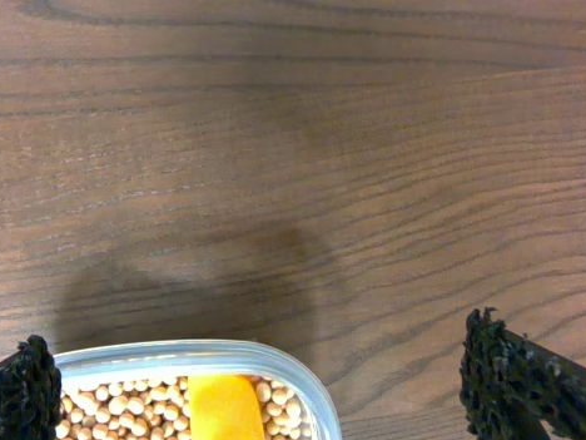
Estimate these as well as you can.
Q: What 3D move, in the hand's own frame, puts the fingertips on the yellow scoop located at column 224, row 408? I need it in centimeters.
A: 1.0 cm left, then 7.0 cm down, then 5.1 cm forward
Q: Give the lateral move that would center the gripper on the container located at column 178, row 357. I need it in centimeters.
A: 2.8 cm left
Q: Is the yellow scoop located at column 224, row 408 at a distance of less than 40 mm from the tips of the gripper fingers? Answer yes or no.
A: No
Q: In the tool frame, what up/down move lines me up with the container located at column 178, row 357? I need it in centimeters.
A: 4.5 cm down
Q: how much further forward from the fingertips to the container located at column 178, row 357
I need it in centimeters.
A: 5.3 cm
